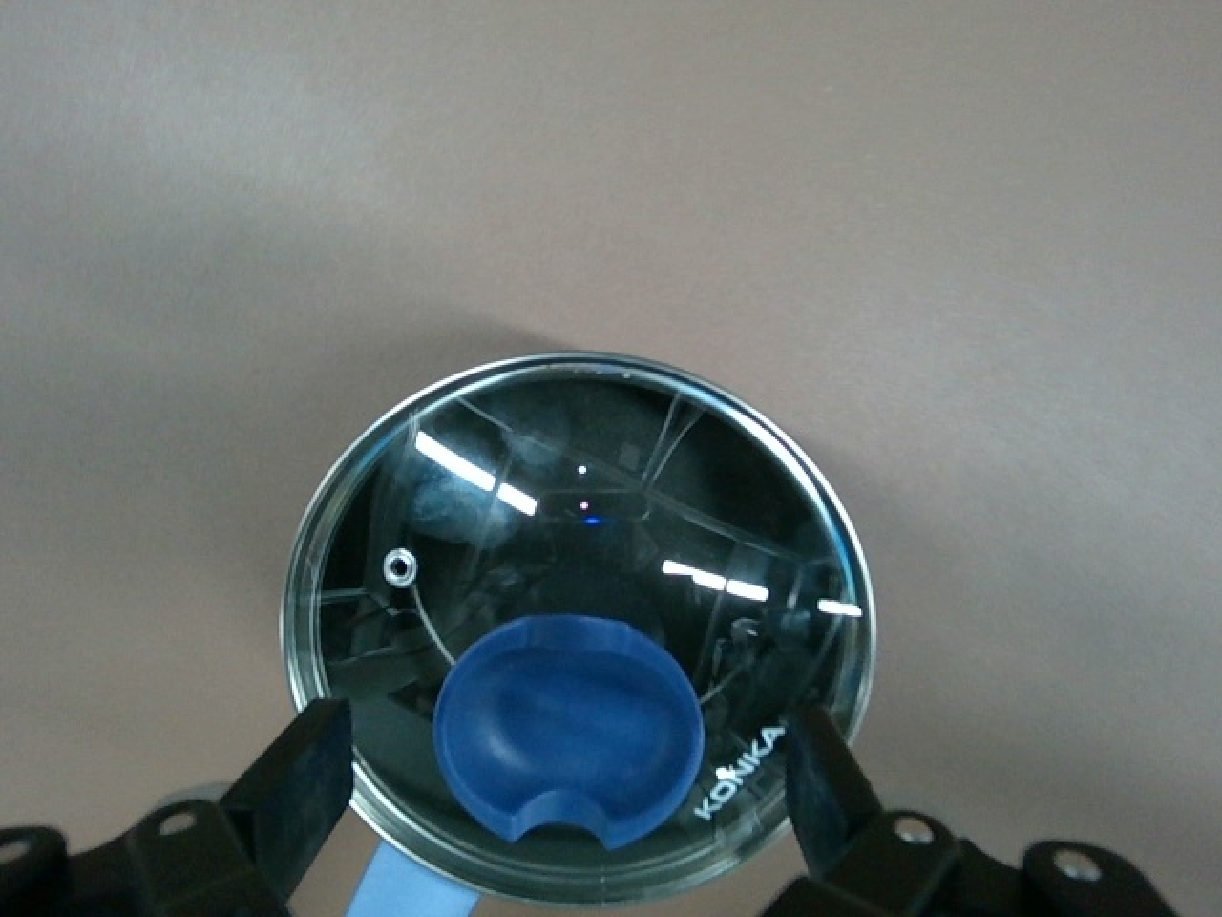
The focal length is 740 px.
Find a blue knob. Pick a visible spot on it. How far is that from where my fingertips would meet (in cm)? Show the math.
Where the fingertips would meet: pixel (570, 746), depth ≈ 16.4 cm
Blue knob: pixel (564, 711), depth ≈ 16.9 cm
Ahead = object depth - fingertip depth = 16.9 - 16.4 = 0.5 cm
Right of the fingertips ≈ -0.2 cm
Down from the fingertips ≈ -0.6 cm
Straight-line distance = sqrt(ahead^2 + right^2 + down^2) = sqrt(0.5^2 + (-0.2)^2 + (-0.6)^2) = 0.8 cm
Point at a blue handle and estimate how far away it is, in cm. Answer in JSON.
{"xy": [398, 891], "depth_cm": 23.5}
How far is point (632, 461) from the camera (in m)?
0.255
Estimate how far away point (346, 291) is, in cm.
28.0
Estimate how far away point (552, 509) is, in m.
0.248
